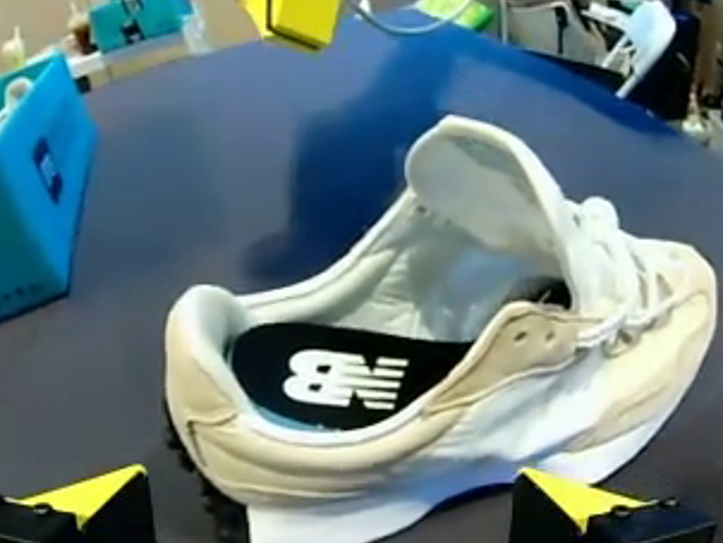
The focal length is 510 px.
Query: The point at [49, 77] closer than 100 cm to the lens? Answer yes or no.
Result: yes
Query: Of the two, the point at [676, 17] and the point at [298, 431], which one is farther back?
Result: point at [676, 17]
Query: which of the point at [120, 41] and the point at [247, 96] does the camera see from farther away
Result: point at [120, 41]
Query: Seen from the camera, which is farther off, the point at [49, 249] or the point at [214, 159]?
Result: point at [214, 159]
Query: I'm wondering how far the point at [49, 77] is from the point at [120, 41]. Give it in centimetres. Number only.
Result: 117.1
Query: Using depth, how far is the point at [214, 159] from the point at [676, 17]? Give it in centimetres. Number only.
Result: 240.6
